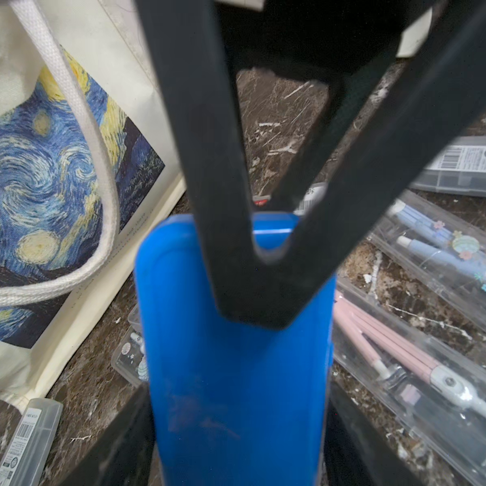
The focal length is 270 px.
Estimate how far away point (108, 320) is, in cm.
31.4
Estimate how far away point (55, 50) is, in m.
0.18
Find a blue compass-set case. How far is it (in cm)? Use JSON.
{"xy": [231, 358], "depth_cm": 6.8}
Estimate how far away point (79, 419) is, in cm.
25.7
